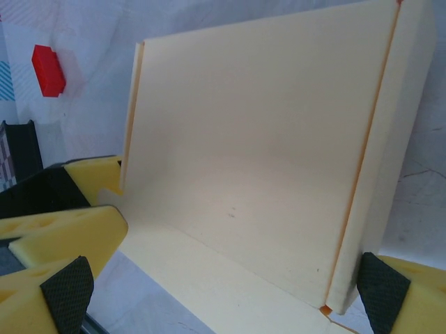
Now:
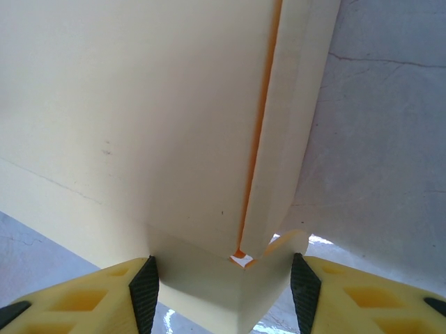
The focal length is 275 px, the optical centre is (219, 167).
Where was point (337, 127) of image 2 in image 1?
[438, 226]
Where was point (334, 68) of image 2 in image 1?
[440, 183]
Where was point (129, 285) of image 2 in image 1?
on the gripper
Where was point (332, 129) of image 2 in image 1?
[434, 227]
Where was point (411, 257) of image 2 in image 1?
out of view
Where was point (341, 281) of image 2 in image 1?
on the gripper
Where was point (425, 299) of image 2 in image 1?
on the gripper
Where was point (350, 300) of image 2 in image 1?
on the gripper
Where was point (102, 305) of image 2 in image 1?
on the gripper
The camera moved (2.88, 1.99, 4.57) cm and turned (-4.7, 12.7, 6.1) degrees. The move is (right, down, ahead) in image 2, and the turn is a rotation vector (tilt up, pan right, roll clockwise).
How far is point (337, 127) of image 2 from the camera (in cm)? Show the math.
Same point in image 1: (438, 226)
Lens distortion: small
With the camera's turn undone = (438, 226) rotated by (4.7, -12.7, -6.1) degrees = (354, 179)
Disparity in y = 179 − 127 = 52 px
Pixels from centre = 179 − 167 = 12 px
Depth = (focal length × move down − pixels from centre × move ahead) / disparity = (275 × 1.99 − 12 × 4.57) / 52 = (547.25 − 54.84) / 52 = 492.41 / 52 = 9.5 cm
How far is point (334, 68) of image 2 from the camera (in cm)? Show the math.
Same point in image 1: (440, 183)
Lens distortion: small
With the camera's turn undone = (440, 183) rotated by (4.7, -12.7, -6.1) degrees = (353, 142)
Disparity in y = 142 − 68 = 74 px
Pixels from centre = 142 − 167 = -25 px
Depth = (focal length × move down − pixels from centre × move ahead) / disparity = (275 × 1.99 − (-25) × 4.57) / 74 = (547.25 − (-114.25)) / 74 = 661.5 / 74 = 8.9 cm
